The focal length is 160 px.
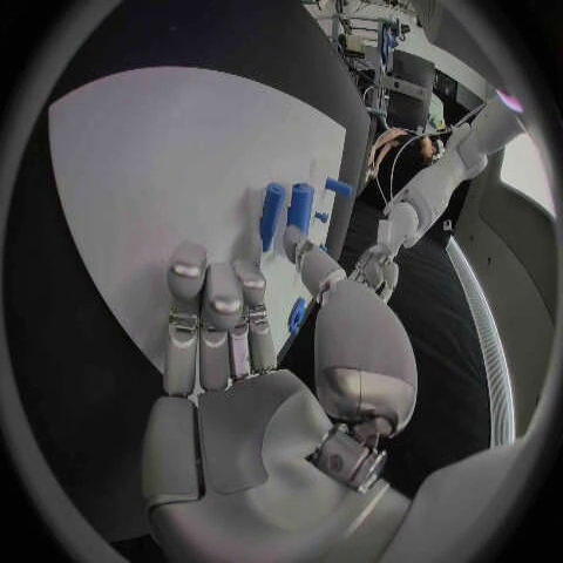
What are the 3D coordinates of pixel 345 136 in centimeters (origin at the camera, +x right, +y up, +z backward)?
(14.3, 24.4, -26.7)

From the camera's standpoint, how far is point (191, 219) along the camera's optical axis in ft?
0.286

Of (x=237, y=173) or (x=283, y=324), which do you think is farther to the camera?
(x=283, y=324)

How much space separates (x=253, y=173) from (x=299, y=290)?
0.240m

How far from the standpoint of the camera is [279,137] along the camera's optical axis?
0.122 m

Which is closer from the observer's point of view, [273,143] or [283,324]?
[273,143]

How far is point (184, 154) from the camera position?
2.67 inches

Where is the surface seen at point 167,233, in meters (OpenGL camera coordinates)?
(-0.063, 0.021, -0.076)

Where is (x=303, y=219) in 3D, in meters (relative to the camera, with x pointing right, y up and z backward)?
(0.025, 0.047, -0.149)

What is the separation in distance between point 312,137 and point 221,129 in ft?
0.438

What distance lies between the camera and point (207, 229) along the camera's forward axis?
0.325ft

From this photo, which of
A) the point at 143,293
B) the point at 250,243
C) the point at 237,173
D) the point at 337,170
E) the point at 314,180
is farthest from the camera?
the point at 337,170

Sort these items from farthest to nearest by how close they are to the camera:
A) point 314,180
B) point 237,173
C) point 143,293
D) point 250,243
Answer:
point 314,180 → point 250,243 → point 237,173 → point 143,293

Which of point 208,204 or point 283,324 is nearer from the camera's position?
point 208,204

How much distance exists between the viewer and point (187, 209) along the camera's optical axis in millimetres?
82

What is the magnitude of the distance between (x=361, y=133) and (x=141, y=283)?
588 millimetres

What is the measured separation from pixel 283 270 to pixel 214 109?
0.176 m

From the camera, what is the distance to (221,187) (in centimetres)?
9.6

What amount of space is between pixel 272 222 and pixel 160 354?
0.408ft

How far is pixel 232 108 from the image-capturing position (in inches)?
3.06

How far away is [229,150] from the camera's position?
0.090m

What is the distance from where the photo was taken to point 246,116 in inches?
3.49

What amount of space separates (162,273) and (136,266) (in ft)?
0.057
